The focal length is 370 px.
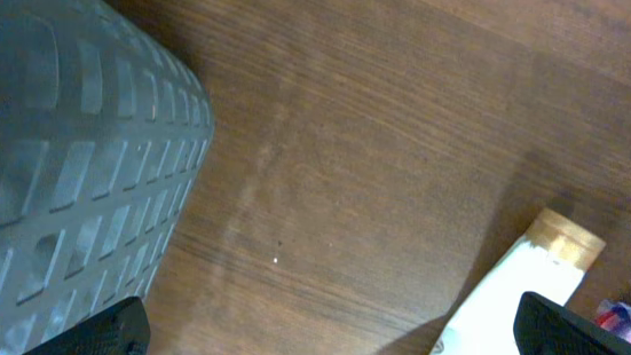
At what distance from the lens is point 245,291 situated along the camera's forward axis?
1.076ft

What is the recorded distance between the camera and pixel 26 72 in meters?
0.105

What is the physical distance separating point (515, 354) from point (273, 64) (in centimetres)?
29.7

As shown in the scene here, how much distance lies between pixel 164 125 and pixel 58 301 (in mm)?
90

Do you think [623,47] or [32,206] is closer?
[32,206]

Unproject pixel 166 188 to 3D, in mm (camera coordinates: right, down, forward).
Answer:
(-91, 7, 232)

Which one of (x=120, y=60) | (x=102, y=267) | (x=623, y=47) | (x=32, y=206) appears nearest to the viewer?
(x=32, y=206)

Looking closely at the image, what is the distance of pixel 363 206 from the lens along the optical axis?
31.1cm

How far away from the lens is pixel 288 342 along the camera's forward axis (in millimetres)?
328

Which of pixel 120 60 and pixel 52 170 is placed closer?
pixel 52 170

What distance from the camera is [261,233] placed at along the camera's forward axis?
12.67 inches

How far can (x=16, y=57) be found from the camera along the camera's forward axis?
102mm

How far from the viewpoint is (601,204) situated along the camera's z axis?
0.290m

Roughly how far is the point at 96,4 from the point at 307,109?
173 mm

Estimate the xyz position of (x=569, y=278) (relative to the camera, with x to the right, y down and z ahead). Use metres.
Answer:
(0.183, 0.073, 0.254)

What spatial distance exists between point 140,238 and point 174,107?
0.080 m

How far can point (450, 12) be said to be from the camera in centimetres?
29.0

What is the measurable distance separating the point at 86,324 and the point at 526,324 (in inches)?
3.86

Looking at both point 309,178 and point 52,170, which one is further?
point 309,178

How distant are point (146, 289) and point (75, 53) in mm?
220

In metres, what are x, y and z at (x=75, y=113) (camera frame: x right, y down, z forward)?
(-0.078, -0.021, 0.124)

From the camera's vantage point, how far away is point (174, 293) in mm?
335

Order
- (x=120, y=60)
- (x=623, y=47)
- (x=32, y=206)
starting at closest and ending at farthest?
(x=32, y=206) < (x=120, y=60) < (x=623, y=47)
